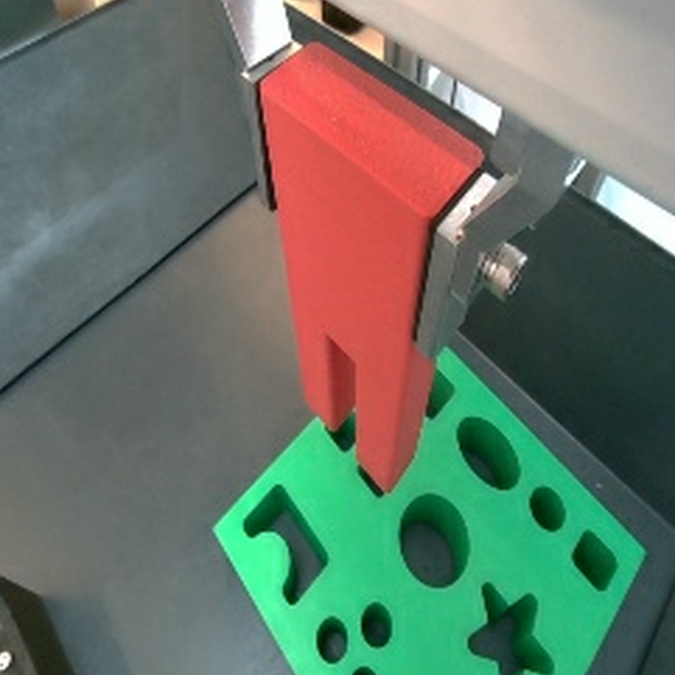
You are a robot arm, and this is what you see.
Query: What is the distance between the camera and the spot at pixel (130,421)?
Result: About 42.1 centimeters from the camera.
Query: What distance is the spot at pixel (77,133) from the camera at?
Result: Somewhere near 45.4 centimeters.
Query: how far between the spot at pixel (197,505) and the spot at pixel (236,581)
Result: That's roughly 6.3 centimeters.
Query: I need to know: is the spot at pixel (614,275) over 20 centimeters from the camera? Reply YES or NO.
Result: YES
